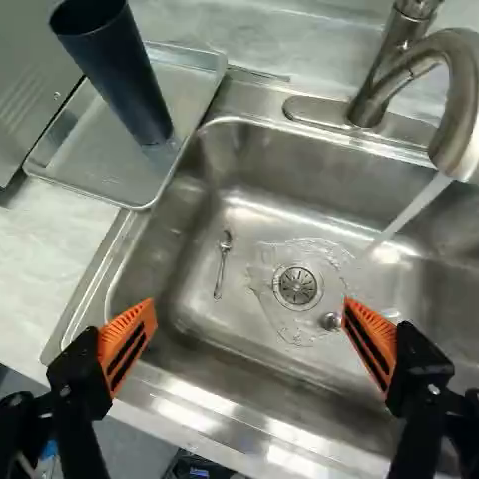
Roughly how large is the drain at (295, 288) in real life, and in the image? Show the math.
Physical span ≈ 10.3 cm
Endpoints: (273, 288), (319, 288)
Apparent span = 319 − 273 = 46 px
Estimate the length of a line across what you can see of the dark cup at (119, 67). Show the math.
Physical span ≈ 7.4 cm
Endpoints: (94, 85), (144, 50)
Apparent span = √((144 − 94)² + (85 − 50)²) = 61 px
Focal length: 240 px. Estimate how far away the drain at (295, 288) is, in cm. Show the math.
Distance from the camera = focal length × physical span ÷ apparent span = 240 × 10.3 ÷ 46 = 53.7 cm
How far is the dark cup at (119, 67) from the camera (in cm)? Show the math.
Distance from the camera = focal length × physical span ÷ apparent span = 240 × 7.4 ÷ 61 = 29.1 cm
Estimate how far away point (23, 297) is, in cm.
33.5
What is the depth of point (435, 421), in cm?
9.2
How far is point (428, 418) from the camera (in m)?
0.09
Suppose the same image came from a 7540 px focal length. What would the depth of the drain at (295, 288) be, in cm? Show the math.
Distance from the camera = focal length × physical span ÷ apparent span = 7540 × 10.3 ÷ 46 = 1688.3 cm
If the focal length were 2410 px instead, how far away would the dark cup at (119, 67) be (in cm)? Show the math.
Distance from the camera = focal length × physical span ÷ apparent span = 2410 × 7.4 ÷ 61 = 292.4 cm
